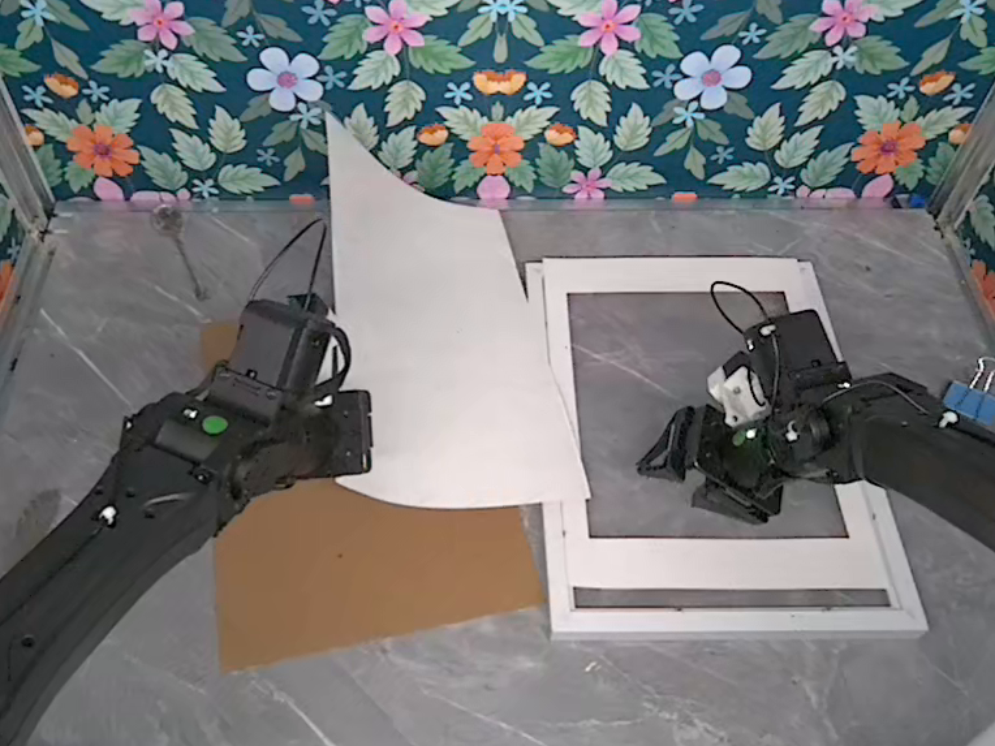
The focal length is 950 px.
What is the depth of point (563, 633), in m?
0.865
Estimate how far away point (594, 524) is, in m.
0.940
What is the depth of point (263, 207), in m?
1.264
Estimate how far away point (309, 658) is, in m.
0.870
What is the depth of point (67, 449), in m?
1.008
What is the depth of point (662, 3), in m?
1.042
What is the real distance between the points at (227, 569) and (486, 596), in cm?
25.5
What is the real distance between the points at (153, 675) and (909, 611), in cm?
68.7
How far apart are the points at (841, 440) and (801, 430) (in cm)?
3.4
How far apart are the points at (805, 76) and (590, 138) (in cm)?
25.9
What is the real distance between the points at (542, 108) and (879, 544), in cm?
60.0
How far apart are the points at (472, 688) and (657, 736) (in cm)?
16.5
